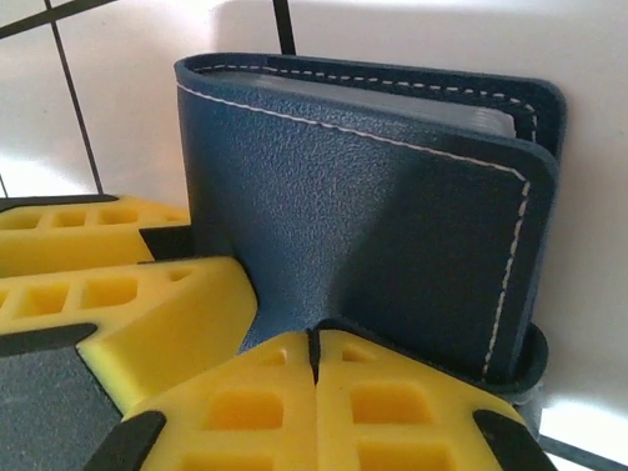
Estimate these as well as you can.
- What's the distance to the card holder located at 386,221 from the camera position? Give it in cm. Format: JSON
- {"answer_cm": 7.8}
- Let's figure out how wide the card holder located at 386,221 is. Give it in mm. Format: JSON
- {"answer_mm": 47}
